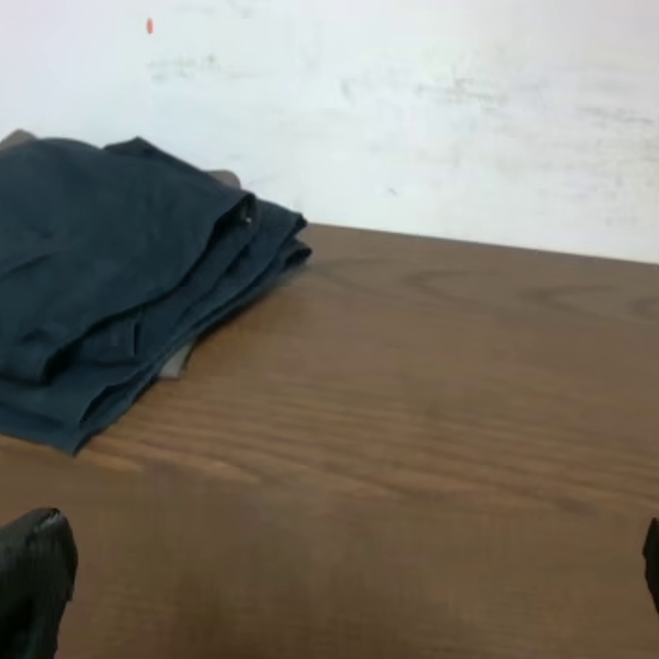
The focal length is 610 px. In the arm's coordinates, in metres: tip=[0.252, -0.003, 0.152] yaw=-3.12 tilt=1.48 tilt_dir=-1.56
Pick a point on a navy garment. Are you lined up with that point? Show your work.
Navy garment: pixel (6, 283)
Spot straight below the gripper: below the image
Gap right in the image ≈ -0.210 m
Gap up in the image ≈ 0.272 m
Image right, in the arm's axes = (cos(yaw), sin(yaw)) = (cos(-3.12), sin(-3.12)) = (-1.000, -0.022)
Image up, in the arm's axes = (-sin(yaw), cos(yaw)) = (0.022, -1.000)
Move = gap right · image right + gap up · image up = -0.210 · (-1.000, -0.022) + 0.272 · (0.022, -1.000) = (0.216, -0.267) m
Target = tip + move = (0.252, -0.003) + (0.216, -0.267) = (0.468, -0.270) m
Length of the move = √(0.216² + (-0.267)²) = 0.343 m
Lined up (within 0.02 m)? 0.343 ≥ 0.02, so no
